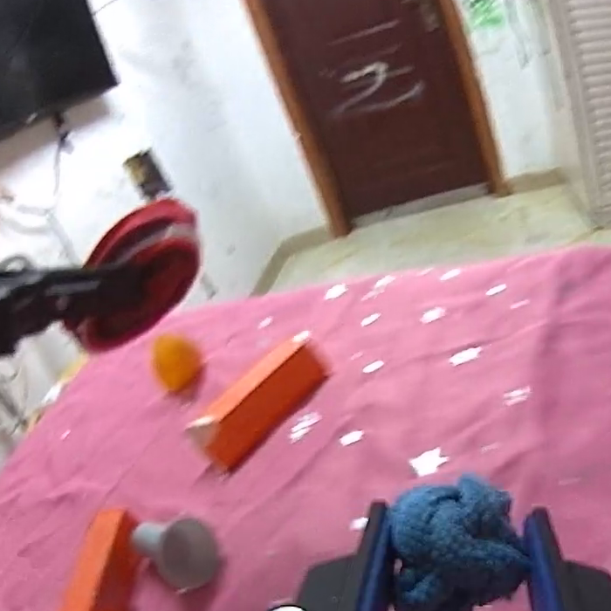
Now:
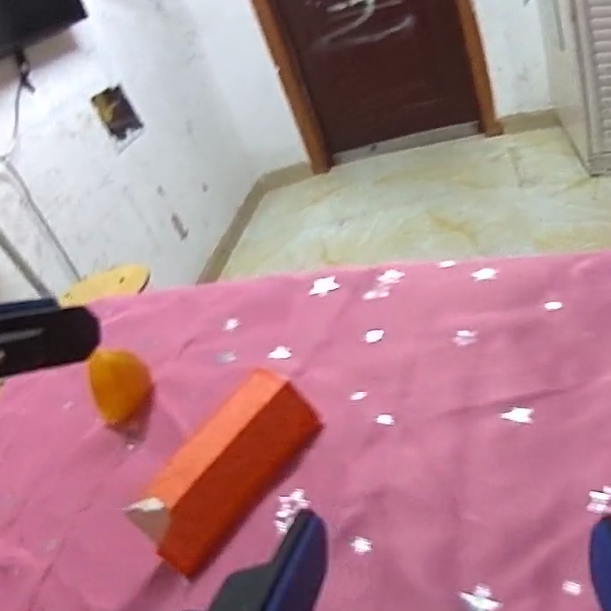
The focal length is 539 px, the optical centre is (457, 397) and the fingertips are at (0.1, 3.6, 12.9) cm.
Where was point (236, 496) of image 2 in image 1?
[267, 416]
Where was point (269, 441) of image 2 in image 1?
[293, 381]
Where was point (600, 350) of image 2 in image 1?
[528, 312]
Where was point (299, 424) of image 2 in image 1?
[314, 373]
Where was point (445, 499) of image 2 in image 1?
[411, 406]
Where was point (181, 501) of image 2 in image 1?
[228, 415]
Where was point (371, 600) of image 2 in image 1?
[357, 466]
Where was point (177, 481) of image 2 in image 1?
[225, 404]
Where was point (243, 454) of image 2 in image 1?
[274, 388]
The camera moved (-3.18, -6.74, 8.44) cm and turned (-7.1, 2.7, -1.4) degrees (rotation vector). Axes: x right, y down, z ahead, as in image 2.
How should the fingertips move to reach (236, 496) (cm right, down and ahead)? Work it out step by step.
Same point in image 1: (267, 416)
Lens distortion: noticeable, but triangulation still works here
Without the rotation = (267, 416) rotated by (7.1, -2.7, 1.4) degrees = (238, 344)
Shift in y = 344 - 496 = -152 px
Pixels from centre = 344 - 397 = -53 px
Depth = (focal length * move down - pixels from centre * move ahead) / shift = (539 * (-6.74) - (-53) * 8.44) / (-152) = (-3632.86 - (-447.32)) / (-152) = -3185.54 / (-152) = 21.0 cm
Right of the camera: about -9.2 cm
Down from the camera: about 4.1 cm
From the fingertips = (right, down, depth) - fingertips = (-9.2, 4.1, 21.0) - (0.1, 3.6, 12.9) = (-9.3, 0.5, 8.1) cm
Would the fingertips close on that exact spot? no
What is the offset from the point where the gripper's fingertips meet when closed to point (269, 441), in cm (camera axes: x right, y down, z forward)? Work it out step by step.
Same point in image 1: (293, 381)
Lens distortion: small
Without the rotation = (293, 381) rotated by (7.1, -2.7, 1.4) degrees = (264, 308)
Shift in y = 308 - 441 = -133 px
Pixels from centre = 308 - 397 = -89 px
Depth = (focal length * move down - pixels from centre * move ahead) / shift = (539 * (-6.74) - (-89) * 8.44) / (-133) = (-3632.86 - (-751.16)) / (-133) = -2881.7 / (-133) = 21.7 cm
Right of the camera: about -7.9 cm
Down from the camera: about 1.8 cm
From the fingertips = (right, down, depth) - fingertips = (-7.9, 1.8, 21.7) - (0.1, 3.6, 12.9) = (-8.0, -1.8, 8.8) cm
Would the fingertips close on that exact spot? no
